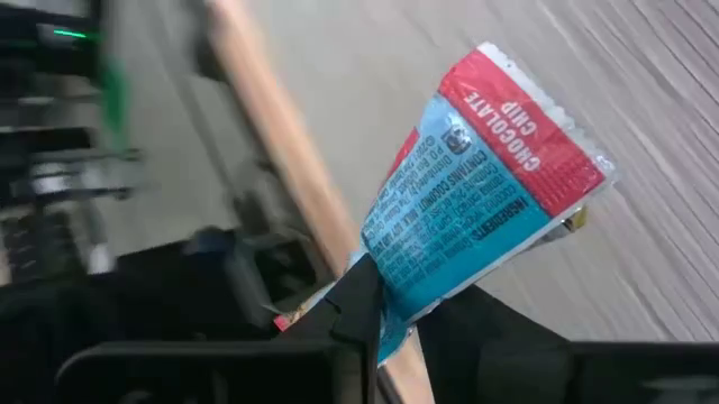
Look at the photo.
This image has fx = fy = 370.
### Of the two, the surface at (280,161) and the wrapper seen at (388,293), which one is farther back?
surface at (280,161)

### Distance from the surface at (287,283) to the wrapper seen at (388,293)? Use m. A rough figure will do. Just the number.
0.14

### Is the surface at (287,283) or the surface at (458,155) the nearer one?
surface at (458,155)

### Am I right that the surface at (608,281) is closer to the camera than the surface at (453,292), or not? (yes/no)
no

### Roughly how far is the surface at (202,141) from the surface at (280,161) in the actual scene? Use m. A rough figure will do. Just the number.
0.13

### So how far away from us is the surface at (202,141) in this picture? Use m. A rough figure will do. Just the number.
0.34

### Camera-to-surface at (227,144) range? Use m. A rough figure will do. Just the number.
0.31

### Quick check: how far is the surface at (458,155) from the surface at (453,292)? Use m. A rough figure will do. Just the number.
0.03

